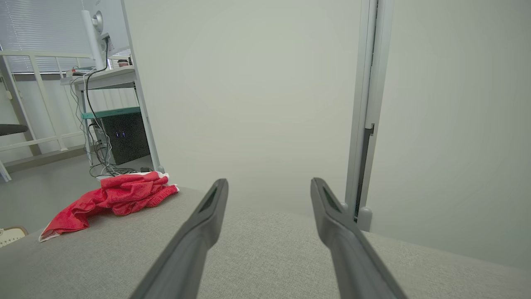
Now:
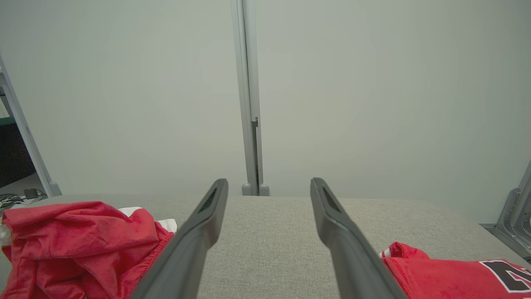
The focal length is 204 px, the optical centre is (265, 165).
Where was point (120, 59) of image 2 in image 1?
[229, 54]
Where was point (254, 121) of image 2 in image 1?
[369, 128]
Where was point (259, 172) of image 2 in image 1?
[363, 192]
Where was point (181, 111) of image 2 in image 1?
[281, 111]
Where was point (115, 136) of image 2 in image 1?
[214, 132]
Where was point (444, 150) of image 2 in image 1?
out of view
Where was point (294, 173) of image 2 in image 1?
[414, 202]
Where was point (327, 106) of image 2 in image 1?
[491, 116]
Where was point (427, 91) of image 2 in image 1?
out of view
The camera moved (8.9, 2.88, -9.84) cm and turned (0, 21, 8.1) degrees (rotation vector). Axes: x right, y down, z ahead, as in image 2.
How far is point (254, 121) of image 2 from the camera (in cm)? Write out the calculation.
Match in image 1: (369, 128)
Lens distortion: small
Corrected for the turn = (369, 128) rotated by (0, -21, -8.1) degrees = (281, 124)
Parallax in x = 281 - 254 = 27 px
Pixels from centre = 281 - 265 = 16 px
Depth = (focal length * move right - pixels from centre * move ahead) / parallax = (204 * 8.9 - 16 * (-9.84)) / 27 = (1815.6 - (-157.44)) / 27 = 1973.04 / 27 = 73.1 cm
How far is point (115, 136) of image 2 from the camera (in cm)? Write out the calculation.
Match in image 1: (214, 132)
Lens distortion: small
Corrected for the turn = (214, 132) rotated by (0, -21, -8.1) degrees = (117, 141)
Parallax in y = 141 - 136 = 5 px, too small to triangulate
Depth ≈ 81.2 cm
